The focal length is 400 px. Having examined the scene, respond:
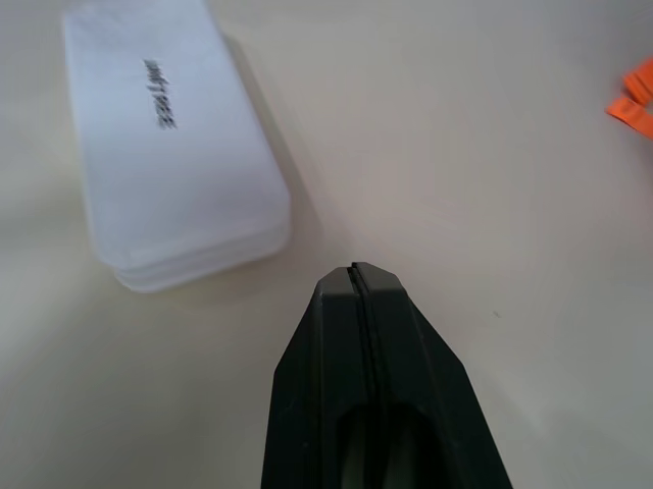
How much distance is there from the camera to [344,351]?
63mm

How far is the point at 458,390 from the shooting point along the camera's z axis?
2.39 inches

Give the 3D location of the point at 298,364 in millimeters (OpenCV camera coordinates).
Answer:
(-4, 20, 66)

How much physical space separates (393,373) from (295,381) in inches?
0.60

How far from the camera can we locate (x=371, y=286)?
76mm

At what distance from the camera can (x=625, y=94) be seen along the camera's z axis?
0.219 m

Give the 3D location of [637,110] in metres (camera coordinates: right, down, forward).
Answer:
(0.165, -0.070, 0.208)

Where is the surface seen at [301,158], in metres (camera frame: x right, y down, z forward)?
(-0.008, -0.035, 0.163)

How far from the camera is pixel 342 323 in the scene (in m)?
0.068

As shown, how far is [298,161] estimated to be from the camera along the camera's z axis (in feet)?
0.529

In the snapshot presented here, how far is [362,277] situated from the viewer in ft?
0.272

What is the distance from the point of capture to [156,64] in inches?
5.96

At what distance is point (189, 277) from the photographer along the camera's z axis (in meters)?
0.128
